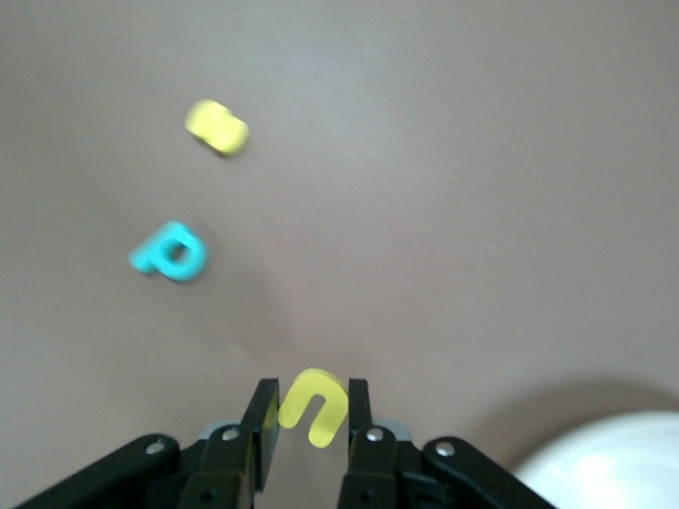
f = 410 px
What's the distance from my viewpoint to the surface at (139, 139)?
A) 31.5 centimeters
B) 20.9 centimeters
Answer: B)
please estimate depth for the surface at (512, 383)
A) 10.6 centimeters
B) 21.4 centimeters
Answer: B)
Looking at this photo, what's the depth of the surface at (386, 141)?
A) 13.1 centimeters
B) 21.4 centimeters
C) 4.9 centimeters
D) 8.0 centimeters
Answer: B)
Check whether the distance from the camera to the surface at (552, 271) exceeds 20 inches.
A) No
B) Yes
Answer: A)
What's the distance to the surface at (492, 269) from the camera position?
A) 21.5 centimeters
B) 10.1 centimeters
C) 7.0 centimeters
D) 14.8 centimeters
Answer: A)
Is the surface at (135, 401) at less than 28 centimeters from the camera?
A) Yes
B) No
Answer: A)
